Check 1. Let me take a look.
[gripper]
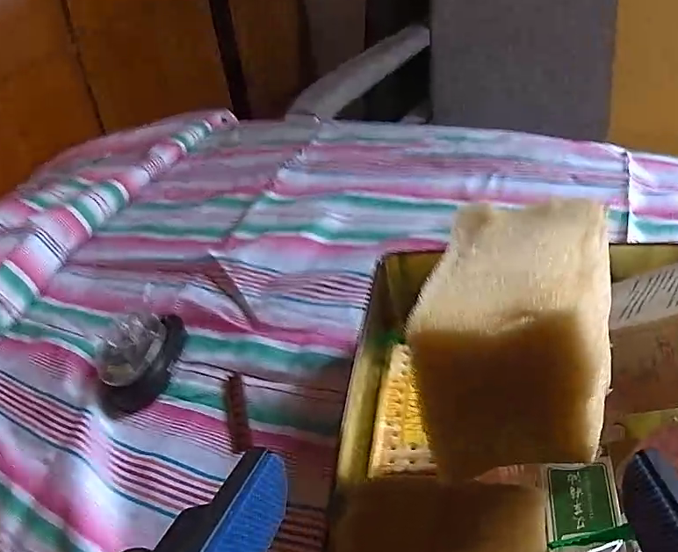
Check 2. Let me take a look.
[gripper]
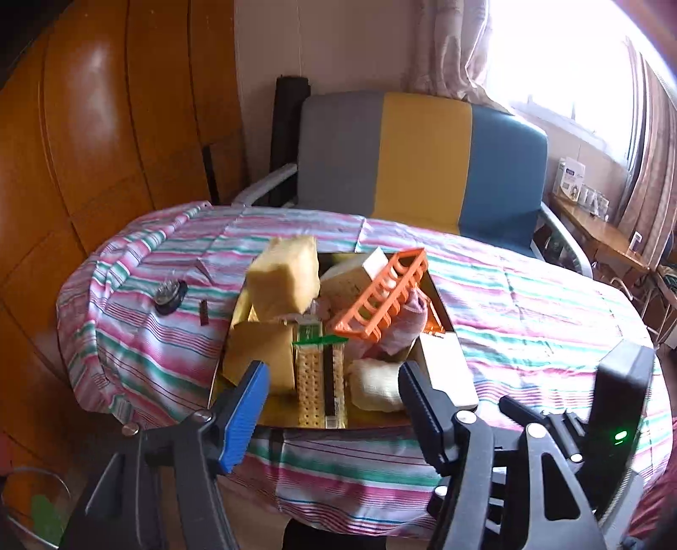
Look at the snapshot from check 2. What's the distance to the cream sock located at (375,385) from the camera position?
0.240 m
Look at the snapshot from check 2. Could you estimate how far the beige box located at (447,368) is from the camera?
0.244 m
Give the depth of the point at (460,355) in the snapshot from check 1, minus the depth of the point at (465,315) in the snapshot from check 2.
-0.231 m
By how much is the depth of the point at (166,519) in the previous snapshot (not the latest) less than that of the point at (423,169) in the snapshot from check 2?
0.663 m
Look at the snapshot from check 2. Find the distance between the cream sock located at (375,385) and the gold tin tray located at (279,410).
0.108 m
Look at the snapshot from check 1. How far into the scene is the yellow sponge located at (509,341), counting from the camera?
0.140 m
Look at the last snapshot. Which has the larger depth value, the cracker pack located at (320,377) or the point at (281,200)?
The point at (281,200)
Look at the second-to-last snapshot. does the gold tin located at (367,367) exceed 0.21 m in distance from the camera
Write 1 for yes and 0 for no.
1
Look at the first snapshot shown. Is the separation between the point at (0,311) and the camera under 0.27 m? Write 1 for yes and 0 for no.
0
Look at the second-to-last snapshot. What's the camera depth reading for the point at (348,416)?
0.228 m
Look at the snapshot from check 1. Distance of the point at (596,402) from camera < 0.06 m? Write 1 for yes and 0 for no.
0
